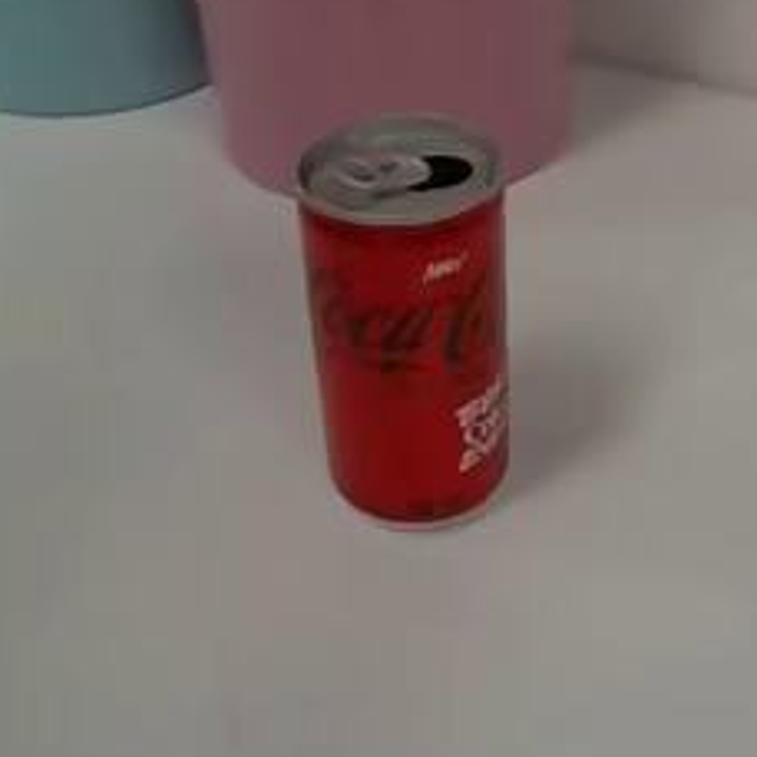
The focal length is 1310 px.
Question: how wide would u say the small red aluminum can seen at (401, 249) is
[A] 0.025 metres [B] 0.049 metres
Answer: B

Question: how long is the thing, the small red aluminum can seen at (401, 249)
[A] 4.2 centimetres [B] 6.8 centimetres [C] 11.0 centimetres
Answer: C

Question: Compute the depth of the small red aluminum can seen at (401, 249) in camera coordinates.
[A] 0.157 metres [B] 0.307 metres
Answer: B

